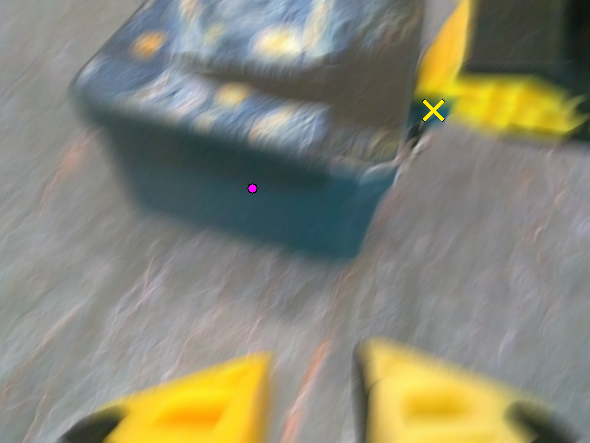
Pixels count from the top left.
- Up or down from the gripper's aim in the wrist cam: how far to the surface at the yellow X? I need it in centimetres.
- up by 3.7 centimetres
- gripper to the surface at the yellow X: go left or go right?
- right
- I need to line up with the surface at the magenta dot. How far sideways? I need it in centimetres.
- left by 2.5 centimetres
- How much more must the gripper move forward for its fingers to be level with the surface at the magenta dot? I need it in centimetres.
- approximately 8.4 centimetres
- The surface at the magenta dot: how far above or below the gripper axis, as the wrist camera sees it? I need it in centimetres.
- up by 1.0 centimetres
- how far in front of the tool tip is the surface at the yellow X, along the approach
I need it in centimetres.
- approximately 10.6 centimetres
